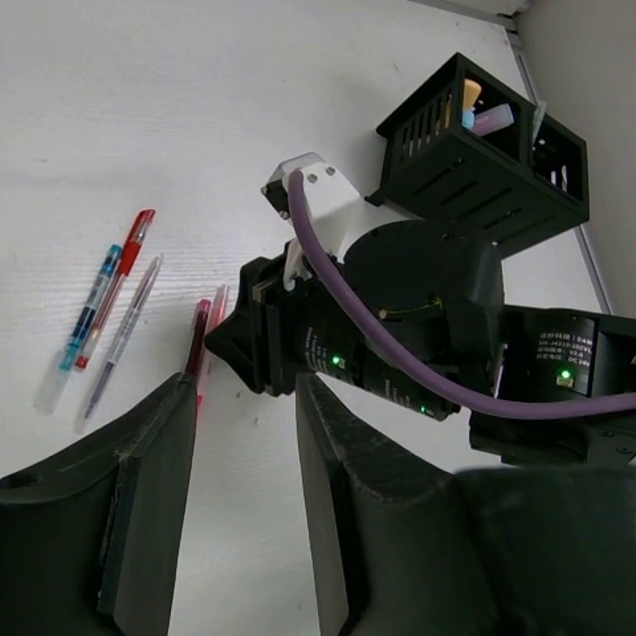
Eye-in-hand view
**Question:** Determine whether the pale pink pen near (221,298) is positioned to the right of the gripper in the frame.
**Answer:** No.

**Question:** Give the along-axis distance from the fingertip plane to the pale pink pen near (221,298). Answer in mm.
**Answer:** 225mm.

